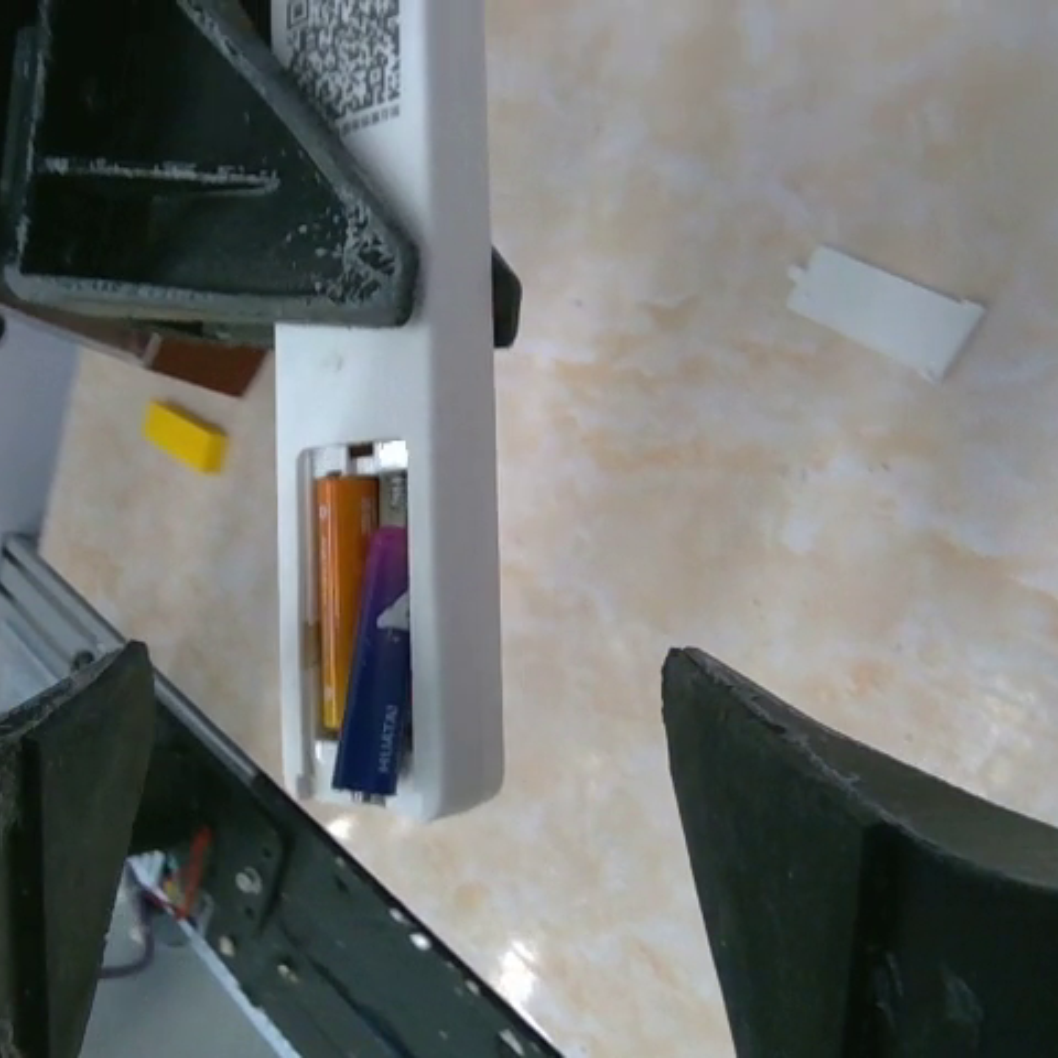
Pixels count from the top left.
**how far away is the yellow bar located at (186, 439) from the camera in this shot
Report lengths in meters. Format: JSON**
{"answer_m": 0.583}

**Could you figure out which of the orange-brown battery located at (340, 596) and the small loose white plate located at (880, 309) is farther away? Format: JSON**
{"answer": "small loose white plate"}

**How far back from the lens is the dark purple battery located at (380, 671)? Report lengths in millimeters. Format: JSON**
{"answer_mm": 151}

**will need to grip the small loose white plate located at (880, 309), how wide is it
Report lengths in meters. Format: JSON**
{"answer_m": 0.025}

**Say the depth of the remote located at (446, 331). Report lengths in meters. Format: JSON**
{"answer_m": 0.152}

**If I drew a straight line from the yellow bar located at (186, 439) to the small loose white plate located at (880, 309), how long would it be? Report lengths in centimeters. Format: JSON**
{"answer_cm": 40.0}

